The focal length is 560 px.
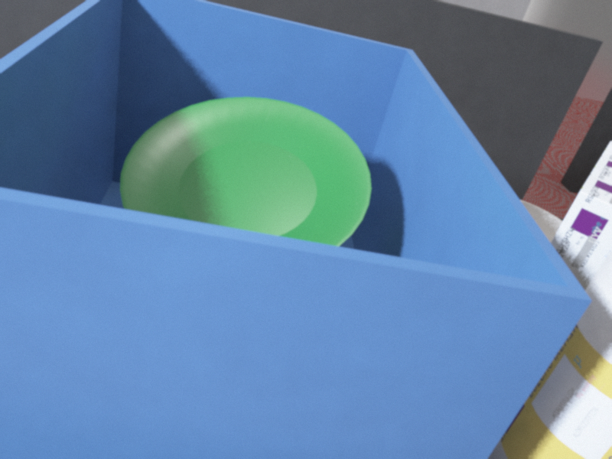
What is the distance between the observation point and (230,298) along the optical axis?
0.236m

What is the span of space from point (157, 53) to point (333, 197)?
0.862 ft

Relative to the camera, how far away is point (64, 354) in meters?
0.250

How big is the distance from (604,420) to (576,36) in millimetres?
916

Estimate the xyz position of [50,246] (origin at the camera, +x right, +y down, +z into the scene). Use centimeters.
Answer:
(-10.0, 0.7, 21.8)

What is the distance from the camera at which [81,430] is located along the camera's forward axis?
279 mm

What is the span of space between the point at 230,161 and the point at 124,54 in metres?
0.197

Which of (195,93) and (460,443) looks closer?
(460,443)

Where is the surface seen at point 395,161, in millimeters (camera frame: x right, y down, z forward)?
(87, -66, 541)

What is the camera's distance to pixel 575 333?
0.345m

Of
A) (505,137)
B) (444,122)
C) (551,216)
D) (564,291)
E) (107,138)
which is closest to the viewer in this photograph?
(564,291)

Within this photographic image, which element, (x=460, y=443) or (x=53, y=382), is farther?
(x=460, y=443)

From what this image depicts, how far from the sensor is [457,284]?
0.775ft

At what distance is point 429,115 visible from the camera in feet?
1.538

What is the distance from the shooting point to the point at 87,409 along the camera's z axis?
27.1 centimetres

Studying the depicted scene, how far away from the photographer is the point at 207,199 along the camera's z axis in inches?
17.16

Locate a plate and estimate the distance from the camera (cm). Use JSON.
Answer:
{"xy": [250, 170], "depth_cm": 46.0}

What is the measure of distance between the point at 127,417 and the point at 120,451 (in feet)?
0.093
